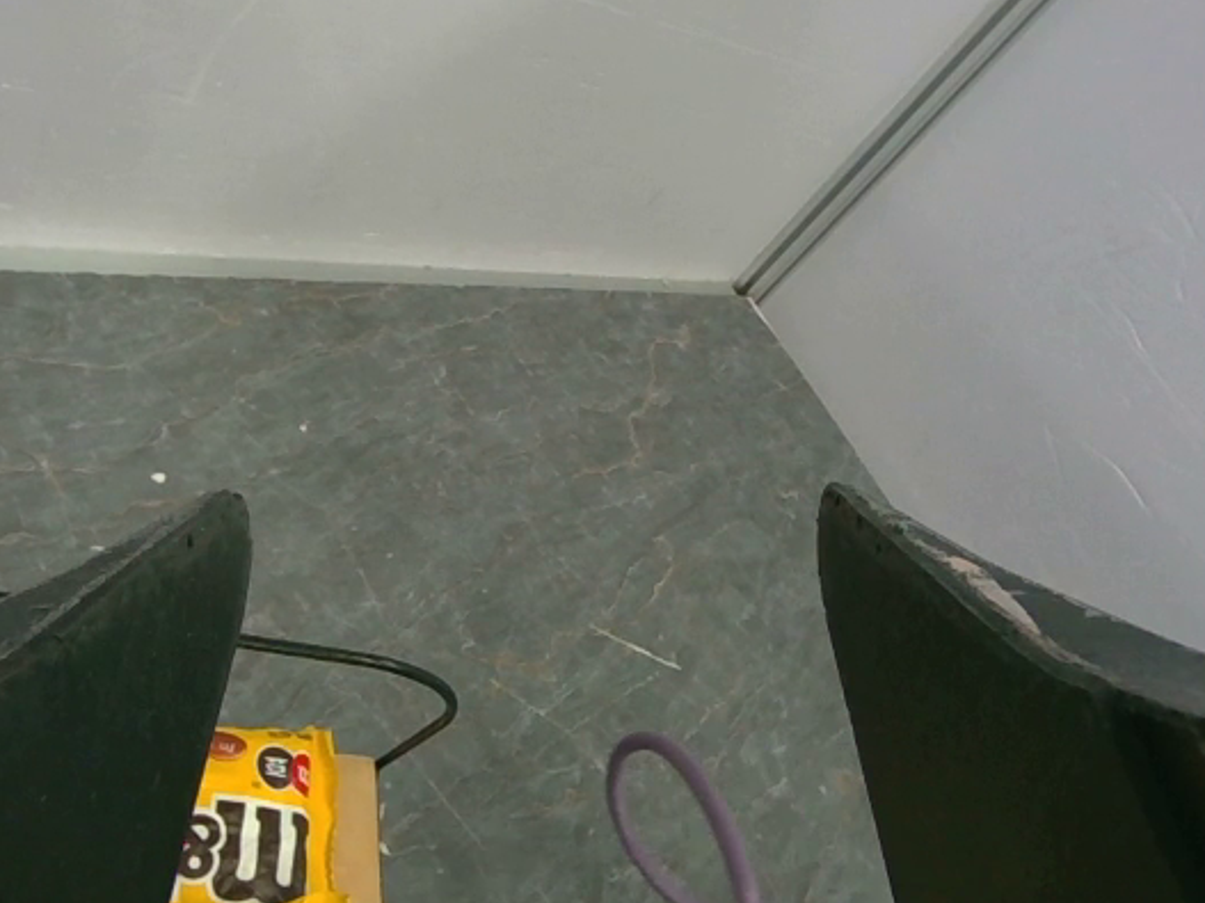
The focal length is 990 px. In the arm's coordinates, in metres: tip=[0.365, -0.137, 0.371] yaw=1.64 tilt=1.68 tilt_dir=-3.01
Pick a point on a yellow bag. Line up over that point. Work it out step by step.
Yellow bag: at (259, 835)
Where the gripper would land: (225, 883)
Error right in the picture ≈ 0.006 m
Error up in the picture ≈ 0.014 m
Picture right, in the arm's axes = (cos(yaw), sin(yaw)) = (cos(1.64), sin(1.64)) = (-0.069, 0.998)
Picture up, in the arm's axes = (-sin(yaw), cos(yaw)) = (-0.998, -0.069)
Move = error right * picture right + error up * picture up = 0.006 * (-0.069, 0.998) + 0.014 * (-0.998, -0.069) = (-0.014, 0.005) m
Target = tip + move = (0.365, -0.137) + (-0.014, 0.005) = (0.351, -0.132) m
Length of the move = sqrt((-0.014)^2 + 0.005^2) = 0.015 m
Already lined up (within 0.02 m)? 0.015 < 0.02, so yes
